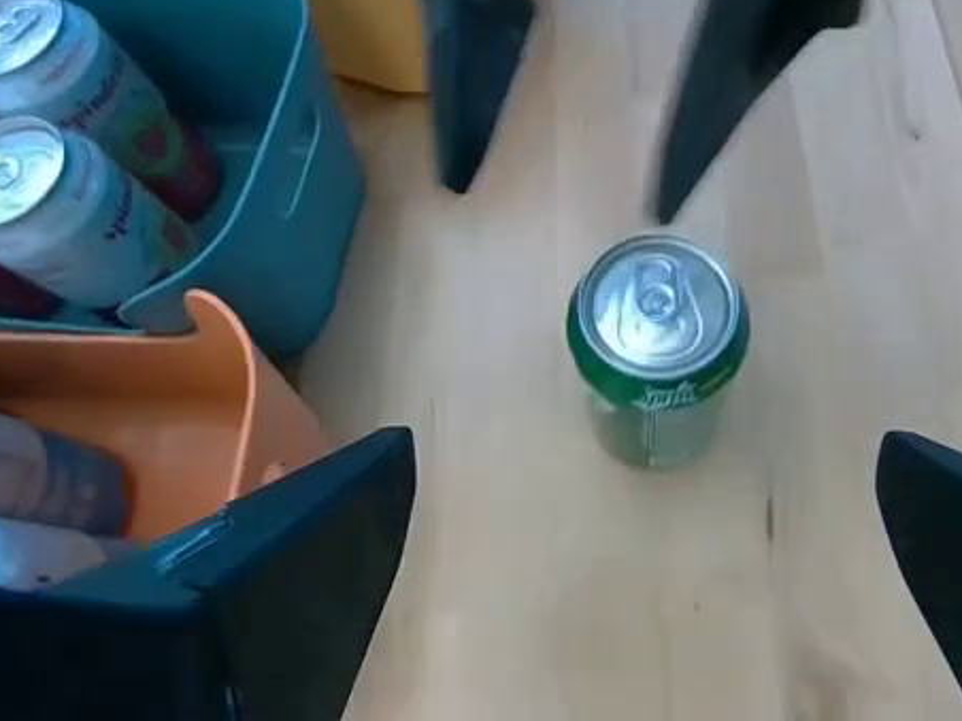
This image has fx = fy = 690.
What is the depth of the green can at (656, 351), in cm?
23.7
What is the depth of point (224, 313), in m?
0.250
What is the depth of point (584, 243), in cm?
38.1
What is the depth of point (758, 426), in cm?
33.5
